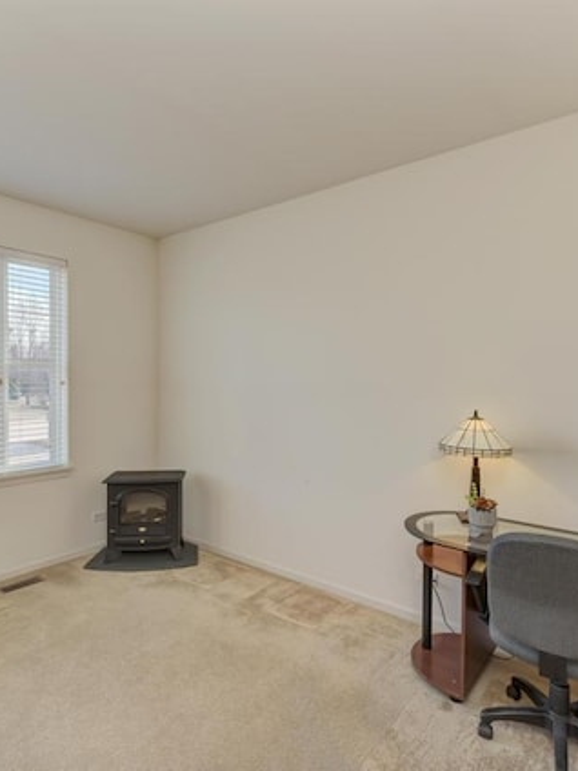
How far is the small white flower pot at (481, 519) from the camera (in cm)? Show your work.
Edges: (481, 496), (481, 538)
Real span ~ 20.9 cm
Apparent span = 538 - 496 = 42 px
Focal length ~ 480 px
Depth = focal length * real span / apparent span = 480 * 20.9 / 42 = 238.9 cm
